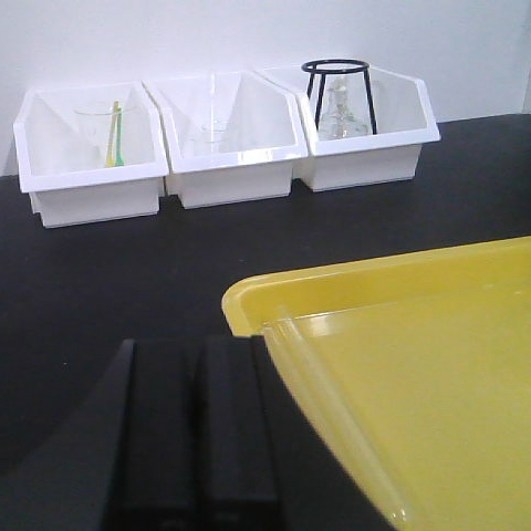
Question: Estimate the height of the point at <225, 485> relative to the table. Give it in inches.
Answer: 7.7

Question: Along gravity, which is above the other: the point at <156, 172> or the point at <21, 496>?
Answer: point at <21, 496>

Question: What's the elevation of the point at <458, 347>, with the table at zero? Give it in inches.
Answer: 0.0

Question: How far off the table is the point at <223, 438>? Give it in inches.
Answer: 7.7

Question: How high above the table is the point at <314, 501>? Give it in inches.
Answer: 7.8

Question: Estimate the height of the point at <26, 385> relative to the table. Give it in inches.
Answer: 0.0

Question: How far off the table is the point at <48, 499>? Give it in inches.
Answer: 8.0

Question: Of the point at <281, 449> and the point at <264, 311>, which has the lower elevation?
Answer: point at <264, 311>

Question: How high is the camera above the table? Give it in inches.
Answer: 10.2

